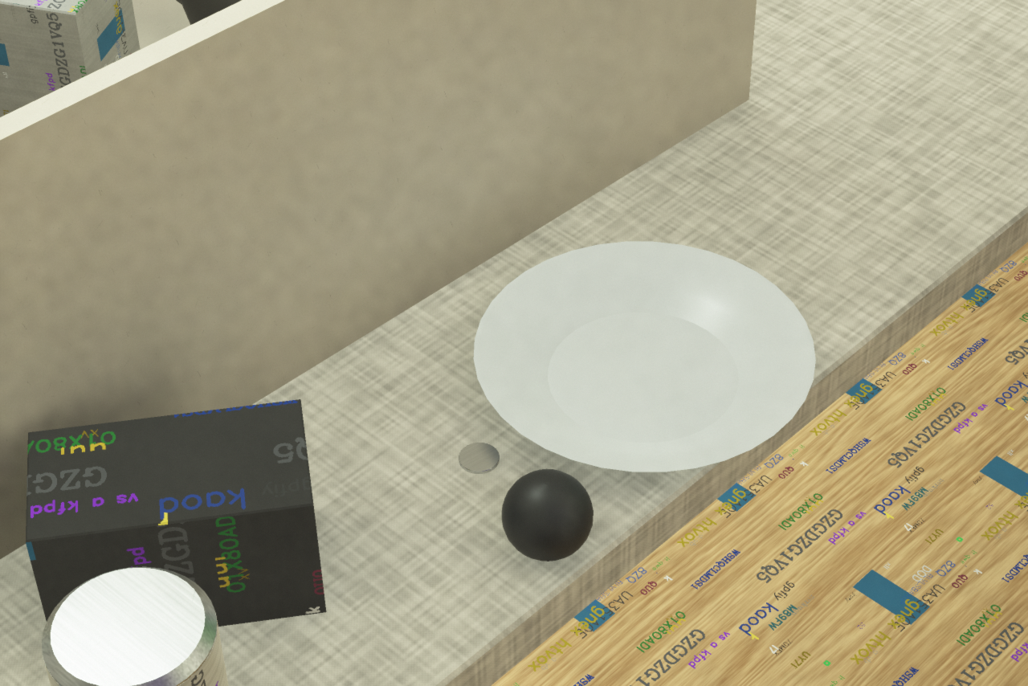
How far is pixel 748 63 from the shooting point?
1195mm

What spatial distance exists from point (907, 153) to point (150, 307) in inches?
18.60

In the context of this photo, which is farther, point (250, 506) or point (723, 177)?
point (723, 177)

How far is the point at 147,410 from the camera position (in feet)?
3.183

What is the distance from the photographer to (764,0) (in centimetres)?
129.5

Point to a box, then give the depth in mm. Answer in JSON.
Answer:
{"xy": [181, 508], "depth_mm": 872}

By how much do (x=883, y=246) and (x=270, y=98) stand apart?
1.219 feet

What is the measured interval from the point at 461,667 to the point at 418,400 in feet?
0.569

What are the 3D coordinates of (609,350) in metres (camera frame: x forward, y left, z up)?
(1.045, -0.050, -0.004)

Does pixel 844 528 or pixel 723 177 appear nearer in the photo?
pixel 723 177

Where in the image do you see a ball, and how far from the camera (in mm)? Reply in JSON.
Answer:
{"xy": [547, 515], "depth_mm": 914}

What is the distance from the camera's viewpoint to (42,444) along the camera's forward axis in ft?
2.960

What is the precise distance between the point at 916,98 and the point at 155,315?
20.10 inches

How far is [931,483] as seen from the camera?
2.116 meters

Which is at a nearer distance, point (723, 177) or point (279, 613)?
point (279, 613)

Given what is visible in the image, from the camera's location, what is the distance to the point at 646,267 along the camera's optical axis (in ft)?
3.529

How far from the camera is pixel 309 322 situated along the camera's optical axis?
102.4 cm

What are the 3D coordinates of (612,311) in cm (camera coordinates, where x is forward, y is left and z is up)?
(106.6, -5.2, 1.7)

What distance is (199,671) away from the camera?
2.466 feet
